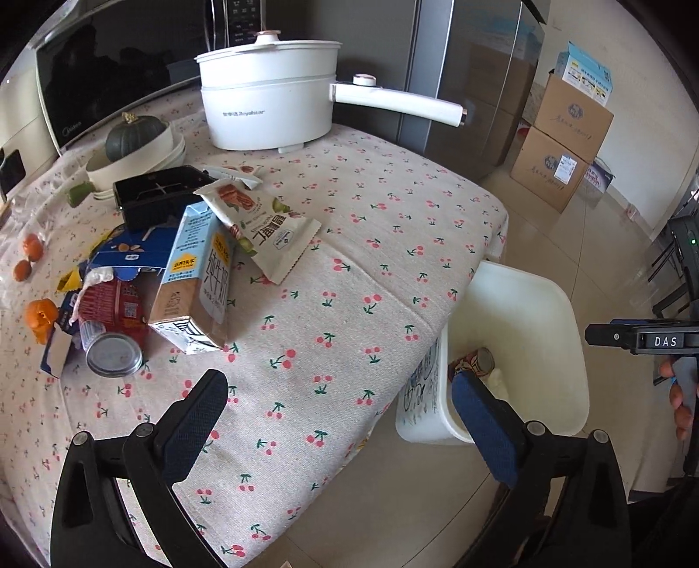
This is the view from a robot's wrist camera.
Would you say the point at (295, 492) sits under 20cm away from the camera? Reply YES or NO.
YES
Would you say the tablecloth @ (371, 227) sits under 50cm away from the camera? Reply YES or NO.
YES
Would you say the pot @ (271, 105) sits under 60cm away from the camera? Reply YES or NO.
YES
Would you say the point at (476, 292) sits under 19cm away from the camera? Reply YES or NO.
NO
Would you say the point at (451, 167) sits under 80cm away from the camera? Reply YES or NO.
YES
Would you say the point at (426, 215) sits under 60cm away from the camera? Reply YES or NO.
YES
